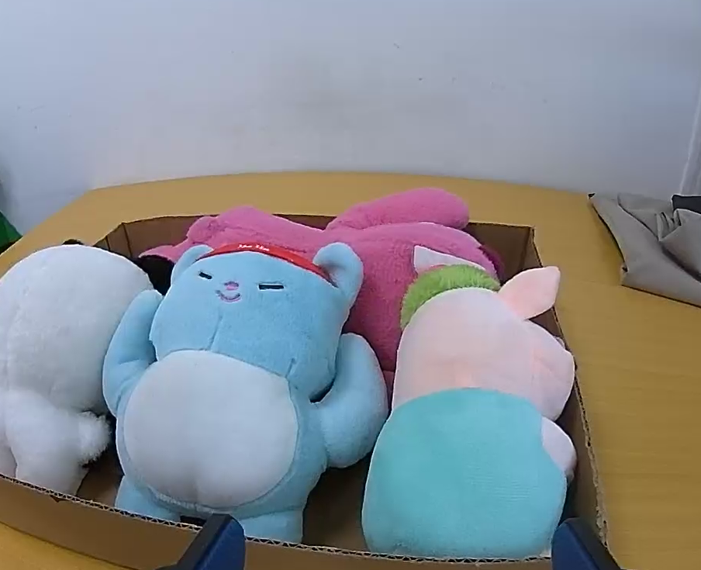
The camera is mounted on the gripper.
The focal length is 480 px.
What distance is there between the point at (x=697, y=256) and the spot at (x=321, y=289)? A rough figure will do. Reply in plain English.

The distance separating the point at (x=697, y=256) and the spot at (x=321, y=289) is roughly 515 millimeters.

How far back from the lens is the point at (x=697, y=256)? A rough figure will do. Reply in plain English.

The z-distance from the camera to the point at (x=697, y=256) is 503 millimeters.

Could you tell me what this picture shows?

Several plush toys, including a light blue bear-like one with a red headband, are lying in a shallow cardboard box.

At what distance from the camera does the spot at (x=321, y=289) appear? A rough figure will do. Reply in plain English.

Seen from the camera, the spot at (x=321, y=289) lies at a depth of 278 millimeters.

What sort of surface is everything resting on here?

A yellowish-brown tabletop

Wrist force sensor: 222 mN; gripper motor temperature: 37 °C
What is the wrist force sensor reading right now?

222 mN

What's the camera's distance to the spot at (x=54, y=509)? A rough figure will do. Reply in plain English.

The spot at (x=54, y=509) appears at a camera distance of 197 millimeters.

